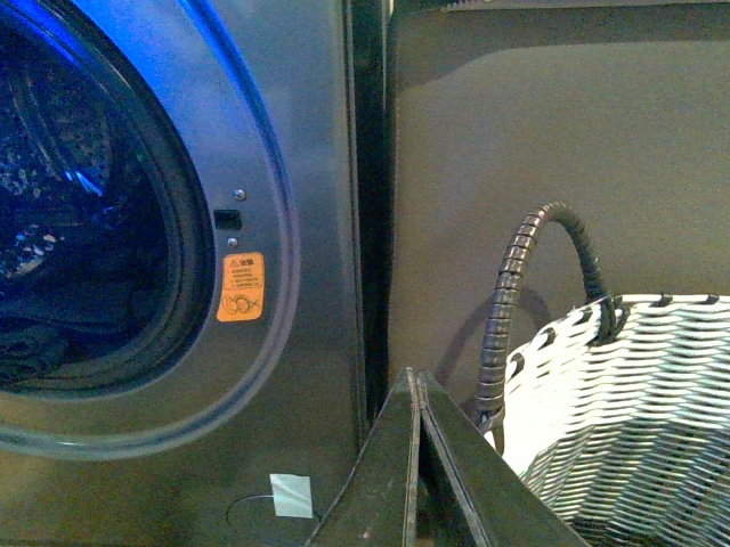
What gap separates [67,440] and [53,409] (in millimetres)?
41

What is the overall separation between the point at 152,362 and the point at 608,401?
0.392 meters

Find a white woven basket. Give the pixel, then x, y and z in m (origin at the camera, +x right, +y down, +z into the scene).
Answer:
(639, 399), at (0.218, 0.096, 0.358)

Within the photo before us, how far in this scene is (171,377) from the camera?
418 mm

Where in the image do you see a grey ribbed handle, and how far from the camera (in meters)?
[508, 296], 0.205 meters

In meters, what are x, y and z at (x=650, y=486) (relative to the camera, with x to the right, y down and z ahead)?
(0.262, 0.190, 0.413)

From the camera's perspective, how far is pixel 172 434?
0.449 metres

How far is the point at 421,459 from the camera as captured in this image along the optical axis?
8.7 centimetres

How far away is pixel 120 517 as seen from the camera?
522mm

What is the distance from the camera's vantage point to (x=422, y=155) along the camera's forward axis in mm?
316

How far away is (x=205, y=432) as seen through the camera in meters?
0.441

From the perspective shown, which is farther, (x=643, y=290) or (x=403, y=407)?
(x=643, y=290)

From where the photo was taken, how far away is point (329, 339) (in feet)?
1.224

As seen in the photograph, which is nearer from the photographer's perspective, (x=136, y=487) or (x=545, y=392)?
(x=545, y=392)

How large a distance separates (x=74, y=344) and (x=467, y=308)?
1.174 feet

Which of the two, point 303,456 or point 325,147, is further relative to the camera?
point 303,456

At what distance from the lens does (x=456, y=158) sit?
1.030ft

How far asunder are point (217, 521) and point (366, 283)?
1.140 ft

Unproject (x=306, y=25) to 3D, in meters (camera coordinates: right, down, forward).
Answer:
(-0.033, -0.144, 0.257)

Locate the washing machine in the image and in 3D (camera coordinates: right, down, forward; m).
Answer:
(309, 149), at (-0.036, -0.084, 0.295)
